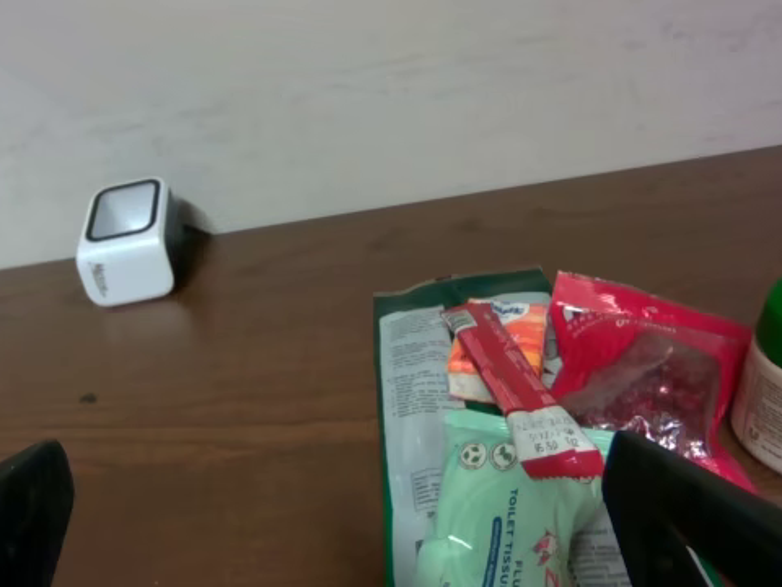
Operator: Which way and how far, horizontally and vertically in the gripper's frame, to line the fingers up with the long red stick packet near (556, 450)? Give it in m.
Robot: right 0.092 m, down 0.077 m
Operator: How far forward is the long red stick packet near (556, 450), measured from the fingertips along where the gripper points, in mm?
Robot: around 97 mm
